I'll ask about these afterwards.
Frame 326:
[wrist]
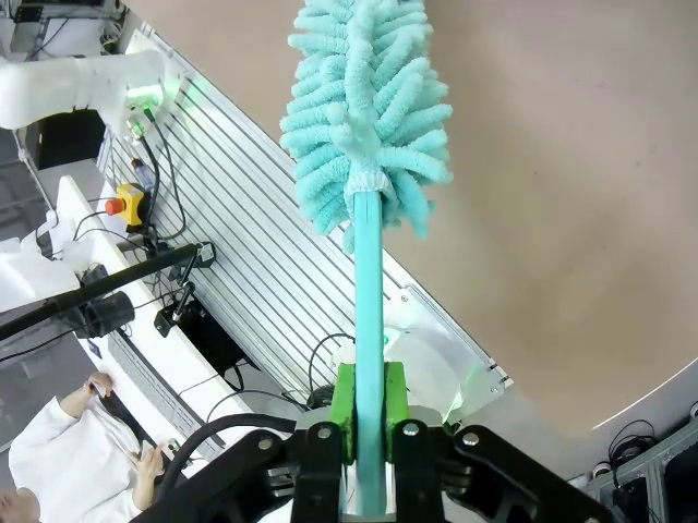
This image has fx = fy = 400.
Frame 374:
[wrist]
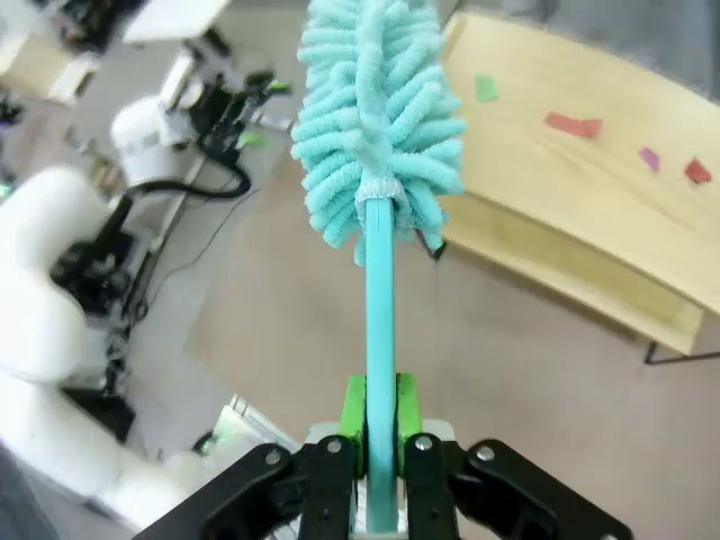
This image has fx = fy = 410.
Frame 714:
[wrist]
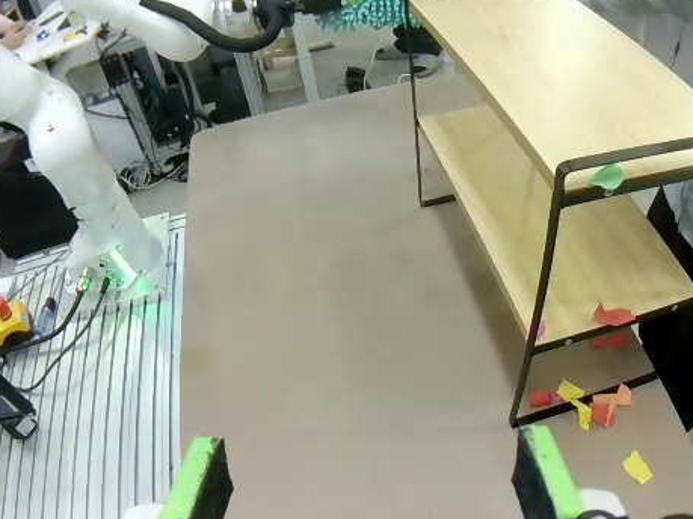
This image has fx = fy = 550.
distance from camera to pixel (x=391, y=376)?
65.6 cm
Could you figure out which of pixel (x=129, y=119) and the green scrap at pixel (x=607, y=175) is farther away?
Pixel (x=129, y=119)
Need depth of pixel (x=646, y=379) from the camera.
59.1 cm
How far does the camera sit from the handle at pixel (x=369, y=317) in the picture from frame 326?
12.6 cm
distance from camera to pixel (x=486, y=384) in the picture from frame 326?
60.0 cm
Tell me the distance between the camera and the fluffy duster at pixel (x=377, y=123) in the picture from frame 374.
12.8 cm
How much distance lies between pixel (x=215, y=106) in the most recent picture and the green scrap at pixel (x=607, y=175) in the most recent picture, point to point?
236.5 cm
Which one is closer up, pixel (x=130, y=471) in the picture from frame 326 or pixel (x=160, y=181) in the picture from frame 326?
Pixel (x=160, y=181) in the picture from frame 326
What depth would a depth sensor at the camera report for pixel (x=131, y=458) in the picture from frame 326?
122.2 cm
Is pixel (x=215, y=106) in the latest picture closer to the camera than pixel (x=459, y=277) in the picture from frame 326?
Nope
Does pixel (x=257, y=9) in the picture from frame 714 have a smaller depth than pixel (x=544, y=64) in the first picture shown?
Nope
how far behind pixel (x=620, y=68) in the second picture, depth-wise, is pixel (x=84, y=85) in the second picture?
99.1 cm
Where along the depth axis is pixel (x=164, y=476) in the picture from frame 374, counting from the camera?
53.1 cm
